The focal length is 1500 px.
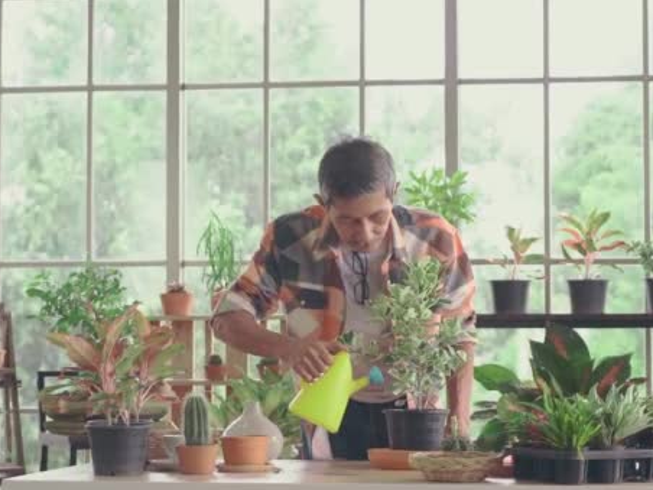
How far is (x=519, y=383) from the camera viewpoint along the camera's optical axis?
3.11 meters

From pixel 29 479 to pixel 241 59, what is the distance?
4.84 meters

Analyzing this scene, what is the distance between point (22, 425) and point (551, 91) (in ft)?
10.3

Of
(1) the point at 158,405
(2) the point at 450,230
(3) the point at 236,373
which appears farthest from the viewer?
(3) the point at 236,373

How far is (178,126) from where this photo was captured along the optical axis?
7454 millimetres

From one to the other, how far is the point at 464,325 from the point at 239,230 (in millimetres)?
4014

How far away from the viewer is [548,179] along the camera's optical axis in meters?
7.14

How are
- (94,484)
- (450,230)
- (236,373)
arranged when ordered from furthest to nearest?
(236,373) > (450,230) > (94,484)

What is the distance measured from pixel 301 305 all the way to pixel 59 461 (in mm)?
4244

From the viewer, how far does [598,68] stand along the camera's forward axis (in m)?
7.11

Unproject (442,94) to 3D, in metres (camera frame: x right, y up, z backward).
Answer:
(0.56, 0.73, -7.25)

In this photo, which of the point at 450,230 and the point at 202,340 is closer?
the point at 450,230

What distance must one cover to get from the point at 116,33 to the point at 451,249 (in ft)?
14.4

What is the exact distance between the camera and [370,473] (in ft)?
9.67

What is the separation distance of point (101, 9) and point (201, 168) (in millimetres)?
960

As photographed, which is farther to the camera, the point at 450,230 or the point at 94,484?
the point at 450,230

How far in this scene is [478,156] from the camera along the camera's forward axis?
23.7 feet

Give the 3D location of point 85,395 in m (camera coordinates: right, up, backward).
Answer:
(-0.95, -0.59, -5.95)

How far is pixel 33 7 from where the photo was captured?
7698mm

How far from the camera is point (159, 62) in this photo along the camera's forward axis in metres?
7.53

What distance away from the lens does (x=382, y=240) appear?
3.50 meters

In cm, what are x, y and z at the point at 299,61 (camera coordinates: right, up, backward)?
(-13, 90, -740)
